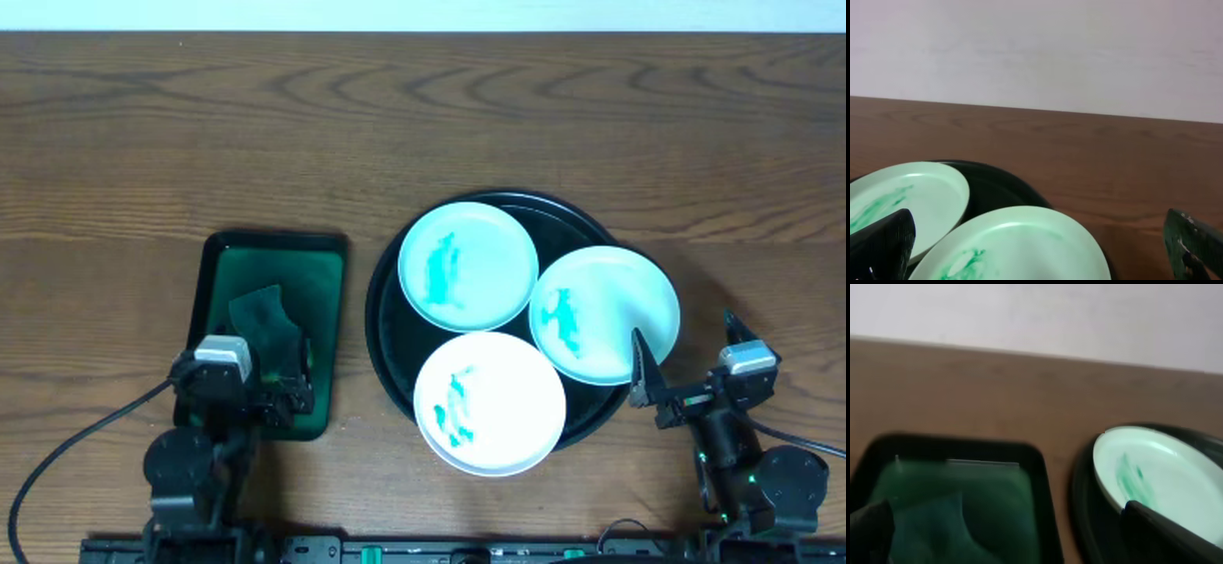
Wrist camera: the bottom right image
- TCP lateral offset to the plate at x=1168, y=490 (millimetres; use signs: + is right): 201
- the plate at x=1168, y=490 distance along gripper axis (millimetres): 174
